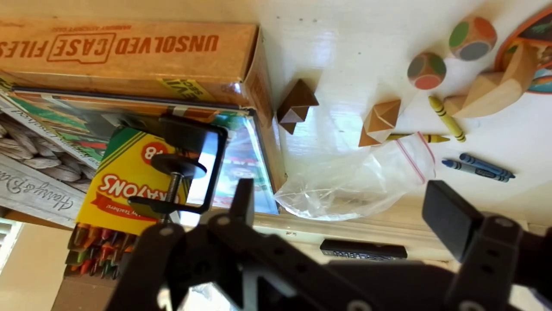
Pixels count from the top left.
Prompt: Could you tell me the width of the dark brown stone at pixel (298, 103)? Give it in meters. Number only.
Response: 0.025

Prompt: Which sits further from the lens, the larger pale stone at pixel (496, 88) or the dark brown stone at pixel (298, 103)?
Response: dark brown stone

Prompt: Where along the depth axis is the crayon box at pixel (125, 186), counting from the camera? Give it in meters. Number only.
Response: 0.255

Prompt: From the camera, how far is the black clamp at pixel (215, 168)? Give it in meters. Number only.
Response: 0.243

